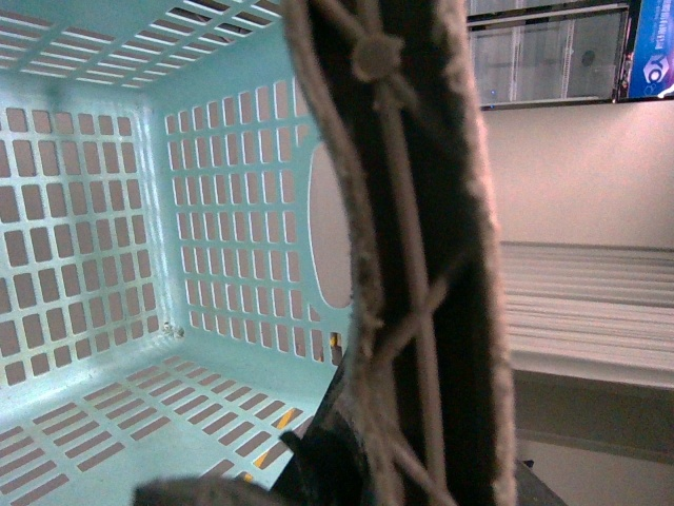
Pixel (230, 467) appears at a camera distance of 23.7 centimeters.
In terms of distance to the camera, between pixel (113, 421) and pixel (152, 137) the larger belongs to pixel (152, 137).
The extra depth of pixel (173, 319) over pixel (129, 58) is 10.7 centimeters.
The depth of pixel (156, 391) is 30.2 centimeters.
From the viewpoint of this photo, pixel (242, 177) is 29.5 centimeters away.
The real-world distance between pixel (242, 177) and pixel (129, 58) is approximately 9.7 centimeters.
